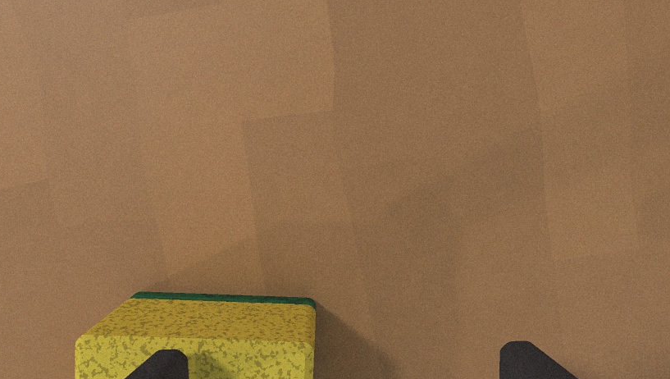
In this image, the depth of the surface at (x=22, y=228) is roughly 6 inches.
Relative to the camera, the surface at (x=390, y=116) sits at a depth of 6 inches.
Along the camera's viewing axis, the surface at (x=354, y=113) is 6 inches out.
The surface at (x=273, y=370) and the surface at (x=479, y=73) differ in depth, and the closer of them is the surface at (x=273, y=370).
The distance between the lens and the surface at (x=649, y=64) is 6 inches.
Relative to the camera, the surface at (x=167, y=106) sits at a depth of 6 inches.
